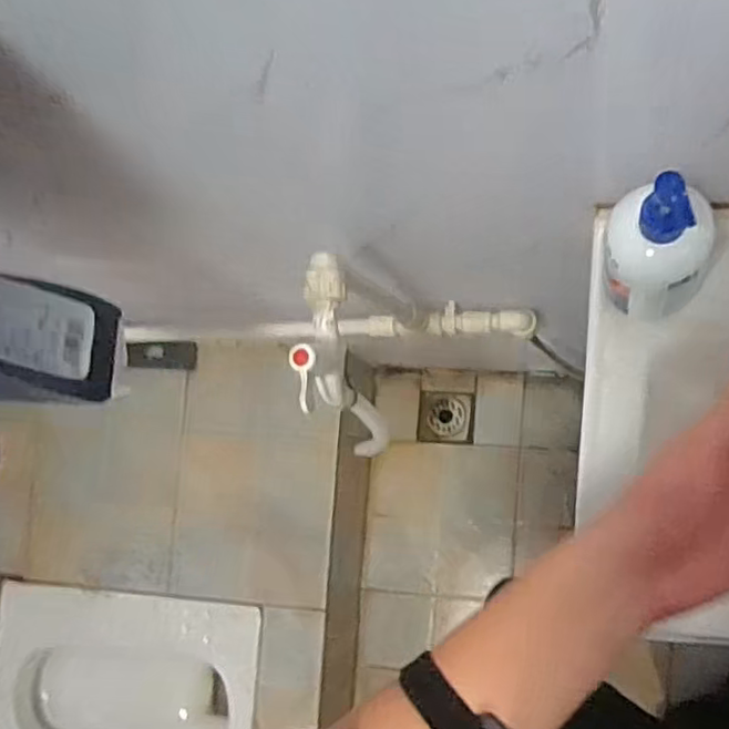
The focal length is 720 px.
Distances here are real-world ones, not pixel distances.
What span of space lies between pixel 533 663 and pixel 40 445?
1293 mm

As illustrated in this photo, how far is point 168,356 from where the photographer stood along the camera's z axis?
52.89 inches

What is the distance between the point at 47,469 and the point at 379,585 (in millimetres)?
671

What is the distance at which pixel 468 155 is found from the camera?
1.031m

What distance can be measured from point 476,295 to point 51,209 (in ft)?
1.933

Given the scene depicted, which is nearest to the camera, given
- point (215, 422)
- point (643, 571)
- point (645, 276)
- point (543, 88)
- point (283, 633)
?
point (643, 571)

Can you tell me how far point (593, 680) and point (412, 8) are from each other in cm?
79.6

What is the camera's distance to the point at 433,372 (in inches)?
56.05

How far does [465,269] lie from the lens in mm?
1092

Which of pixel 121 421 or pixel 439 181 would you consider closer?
pixel 439 181

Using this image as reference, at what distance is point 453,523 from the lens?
55.12 inches

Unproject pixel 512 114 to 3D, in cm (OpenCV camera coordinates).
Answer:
(20.9, -33.7, 101.5)

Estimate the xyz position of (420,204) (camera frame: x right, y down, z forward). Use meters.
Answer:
(0.085, -0.218, 1.039)

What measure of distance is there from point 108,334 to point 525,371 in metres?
0.895

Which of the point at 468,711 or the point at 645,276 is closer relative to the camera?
the point at 468,711

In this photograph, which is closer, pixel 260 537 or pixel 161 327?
pixel 161 327

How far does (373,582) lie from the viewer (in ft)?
4.586

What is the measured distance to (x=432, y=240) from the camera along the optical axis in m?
1.070

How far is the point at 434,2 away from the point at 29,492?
3.658 ft

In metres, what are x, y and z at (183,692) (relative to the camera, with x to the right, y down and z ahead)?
(-0.354, 0.660, 1.426)

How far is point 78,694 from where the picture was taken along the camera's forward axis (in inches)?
54.66

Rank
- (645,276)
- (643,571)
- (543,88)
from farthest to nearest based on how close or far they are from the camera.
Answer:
(543,88) → (645,276) → (643,571)

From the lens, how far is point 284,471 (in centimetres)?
129.0
